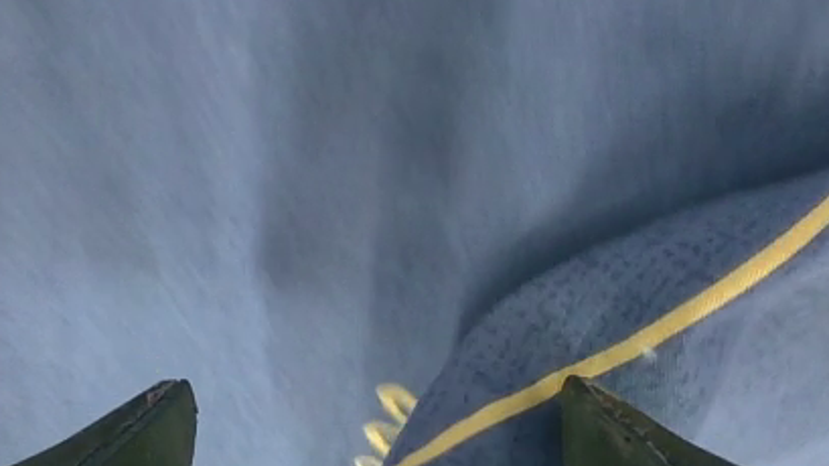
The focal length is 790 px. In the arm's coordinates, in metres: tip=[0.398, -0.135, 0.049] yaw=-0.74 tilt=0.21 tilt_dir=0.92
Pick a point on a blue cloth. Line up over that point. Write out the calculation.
Blue cloth: pixel (292, 110)
Going straight down, the gripper lands at: (378, 301)
Offset right in the picture: about -0.014 m
Offset up in the picture: about 0.045 m
Picture right, in the arm's axes = (cos(yaw), sin(yaw)) = (cos(-0.74), sin(-0.74)) = (0.738, -0.674)
Picture up, in the arm's axes = (-sin(yaw), cos(yaw)) = (0.674, 0.738)
Move = offset right * picture right + offset up * picture up = -0.014 * (0.738, -0.674) + 0.045 * (0.674, 0.738) = (0.020, 0.043) m
New position = tip + move = (0.398, -0.135) + (0.020, 0.043) = (0.418, -0.092) m
Distance to move = sqrt(0.020^2 + 0.043^2) = 0.047 m
Lined up before moving (within 0.02 m)? 0.047 >= 0.02, so no
